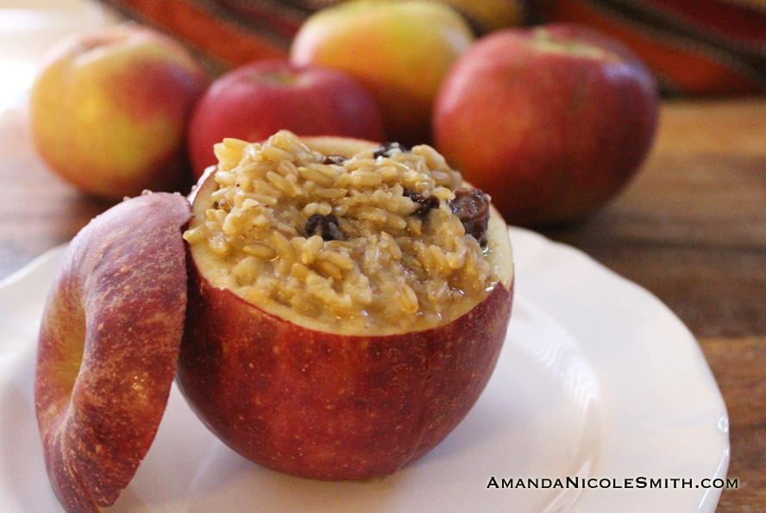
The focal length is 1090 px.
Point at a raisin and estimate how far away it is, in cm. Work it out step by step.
Position in the image: (472, 212)
Edges: (463, 189), (485, 245)
Apparent size = √((485 − 463)² + (245 − 189)²) = 60 px
Real size ≈ 1.5 cm
Depth = focal length × real size / apparent size = 1090 × 1.5 / 60 = 27.2 cm
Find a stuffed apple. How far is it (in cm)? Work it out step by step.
Position in the image: (340, 302)
Edges: (304, 476), (373, 144)
Apparent size = √((373 − 304)² + (476 − 144)²) = 339 px
Real size ≈ 7.8 cm
Depth = focal length × real size / apparent size = 1090 × 7.8 / 339 = 25.1 cm
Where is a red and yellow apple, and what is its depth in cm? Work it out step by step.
Position in the image: (547, 121)
Edges: (433, 123), (657, 116)
Apparent size = √((657 − 433)² + (123 − 116)²) = 224 px
Real size ≈ 8.4 cm
Depth = focal length × real size / apparent size = 1090 × 8.4 / 224 = 40.9 cm
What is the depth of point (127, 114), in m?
0.418
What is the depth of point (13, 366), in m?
0.296
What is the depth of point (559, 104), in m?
0.398
